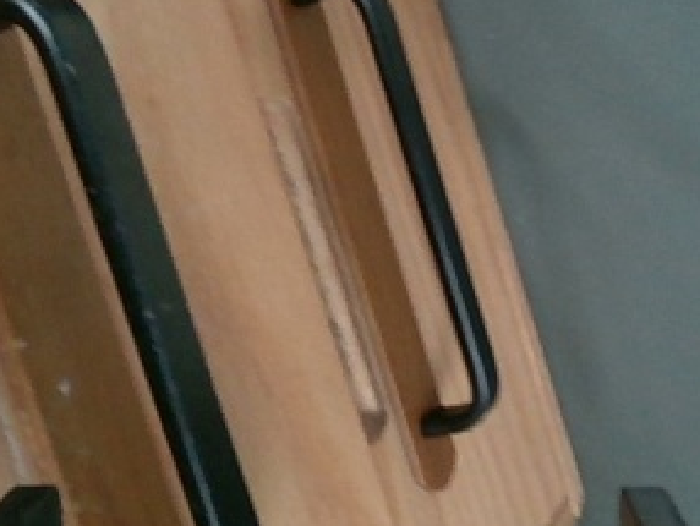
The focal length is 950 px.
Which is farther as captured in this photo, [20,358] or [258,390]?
[258,390]

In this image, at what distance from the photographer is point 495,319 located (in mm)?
427

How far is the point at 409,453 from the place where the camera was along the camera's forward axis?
340mm

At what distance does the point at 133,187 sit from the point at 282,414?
109 mm

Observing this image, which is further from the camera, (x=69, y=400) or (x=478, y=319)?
(x=478, y=319)

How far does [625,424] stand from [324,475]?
215mm

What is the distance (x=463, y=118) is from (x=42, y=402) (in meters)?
0.282

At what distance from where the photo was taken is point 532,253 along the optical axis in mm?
455

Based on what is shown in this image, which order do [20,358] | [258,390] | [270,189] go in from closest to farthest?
[20,358]
[258,390]
[270,189]

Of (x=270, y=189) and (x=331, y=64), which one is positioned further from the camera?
(x=331, y=64)

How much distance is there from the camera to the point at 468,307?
1.080ft

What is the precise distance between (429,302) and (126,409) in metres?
0.172

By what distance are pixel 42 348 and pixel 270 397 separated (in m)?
0.085

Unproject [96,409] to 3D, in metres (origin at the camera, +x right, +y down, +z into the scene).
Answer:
(-0.056, 0.032, 0.217)

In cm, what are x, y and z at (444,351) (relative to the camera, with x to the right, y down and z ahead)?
(3.7, 3.4, 37.5)

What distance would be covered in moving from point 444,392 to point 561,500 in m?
0.120

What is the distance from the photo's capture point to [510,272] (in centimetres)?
45.2

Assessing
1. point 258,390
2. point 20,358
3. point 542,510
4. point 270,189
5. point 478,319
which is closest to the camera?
point 20,358

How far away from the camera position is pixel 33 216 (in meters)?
0.212

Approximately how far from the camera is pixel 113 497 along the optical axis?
0.709 ft

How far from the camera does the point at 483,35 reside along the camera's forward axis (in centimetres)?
43.5

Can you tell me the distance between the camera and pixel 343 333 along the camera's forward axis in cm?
32.0

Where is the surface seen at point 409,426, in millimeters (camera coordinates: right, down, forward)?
(22, 58, 342)
